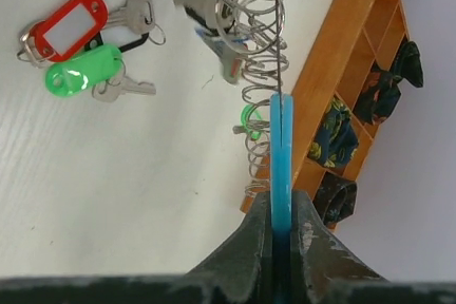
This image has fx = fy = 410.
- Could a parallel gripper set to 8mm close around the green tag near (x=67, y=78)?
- no
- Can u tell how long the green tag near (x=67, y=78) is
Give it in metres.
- approximately 0.047m
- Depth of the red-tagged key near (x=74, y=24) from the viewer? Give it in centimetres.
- approximately 22.9cm
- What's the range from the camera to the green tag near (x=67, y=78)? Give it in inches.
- approximately 9.4in
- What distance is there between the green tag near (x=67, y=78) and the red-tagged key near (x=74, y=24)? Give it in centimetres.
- approximately 3.1cm
